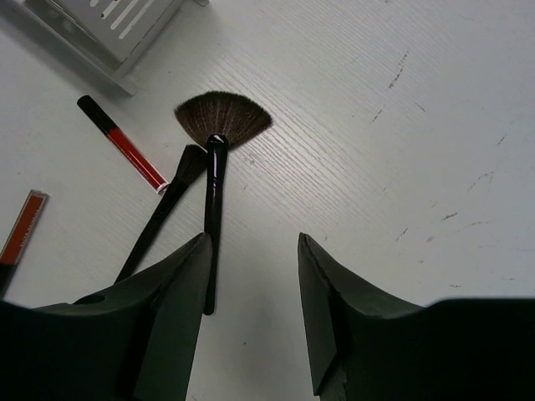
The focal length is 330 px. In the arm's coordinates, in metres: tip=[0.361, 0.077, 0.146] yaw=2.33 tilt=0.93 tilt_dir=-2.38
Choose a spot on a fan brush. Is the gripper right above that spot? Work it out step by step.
Fan brush: at (221, 120)
Where the gripper would land: (260, 231)
Error right in the image ≈ -0.035 m
Error up in the image ≈ 0.094 m
Image right, in the arm's axes = (cos(yaw), sin(yaw)) = (cos(2.33), sin(2.33)) = (-0.688, 0.725)
Image up, in the arm's axes = (-sin(yaw), cos(yaw)) = (-0.725, -0.688)
Move = error right × image right + error up × image up = -0.035 × (-0.688, 0.725) + 0.094 × (-0.725, -0.688) = (-0.044, -0.090) m
Target = tip + move = (0.361, 0.077) + (-0.044, -0.090) = (0.317, -0.013) m
Distance to move = √((-0.044)² + (-0.090)²) = 0.100 m
Lined up (within 0.02 m)? 0.100 ≥ 0.02, so no
